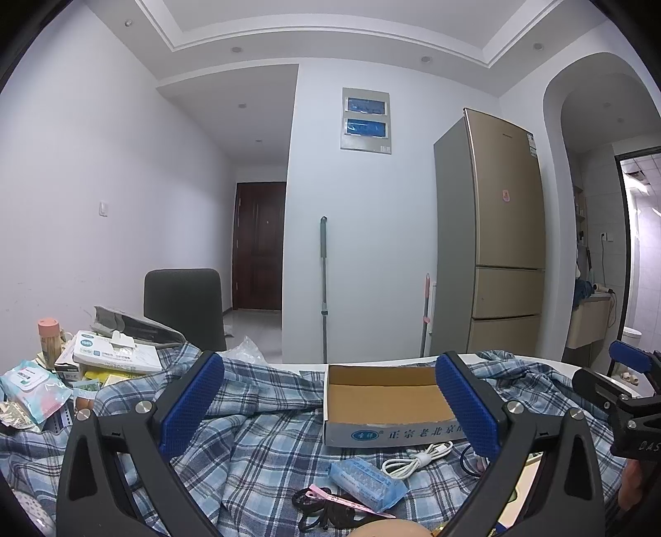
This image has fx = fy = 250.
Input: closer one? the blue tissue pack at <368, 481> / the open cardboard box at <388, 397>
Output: the blue tissue pack
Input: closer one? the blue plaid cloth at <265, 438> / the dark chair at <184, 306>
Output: the blue plaid cloth
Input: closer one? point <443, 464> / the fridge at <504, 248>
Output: point <443, 464>
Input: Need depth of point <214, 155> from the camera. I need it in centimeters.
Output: 288.8 cm
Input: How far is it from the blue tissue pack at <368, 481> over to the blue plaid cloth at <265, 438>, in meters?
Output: 0.152 m
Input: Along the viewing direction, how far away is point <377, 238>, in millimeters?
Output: 1481 mm
